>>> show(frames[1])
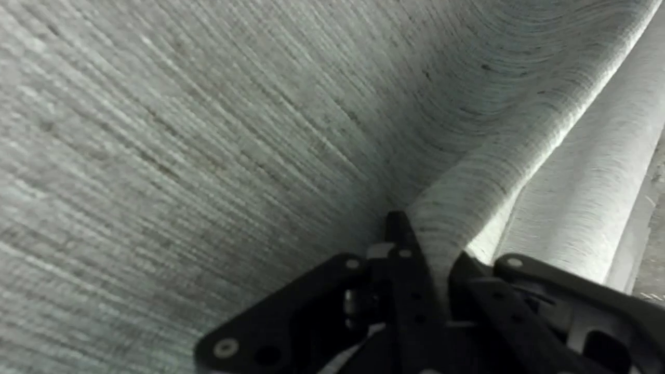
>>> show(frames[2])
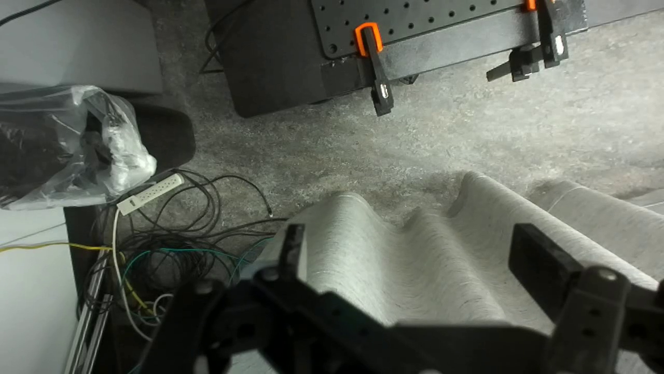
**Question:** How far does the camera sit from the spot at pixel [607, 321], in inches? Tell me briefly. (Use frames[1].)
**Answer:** Roughly 3.8in.

